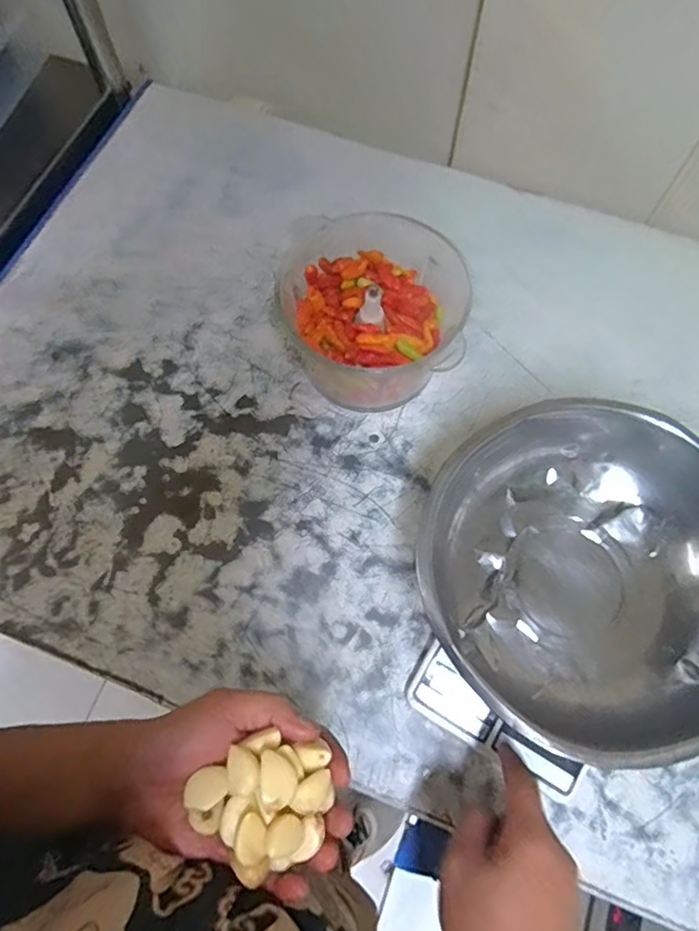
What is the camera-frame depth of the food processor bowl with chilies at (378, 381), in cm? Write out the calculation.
Opposite edges: (374, 211), (374, 412)
Physical size parallel to the image plane ≈ 19.8 cm
Size in the image = 412 - 211 = 201 px
Focal length ≈ 580 px
Distance from the camera = focal length × physical size / size in the image = 580 × 19.8 / 201 = 57.1 cm
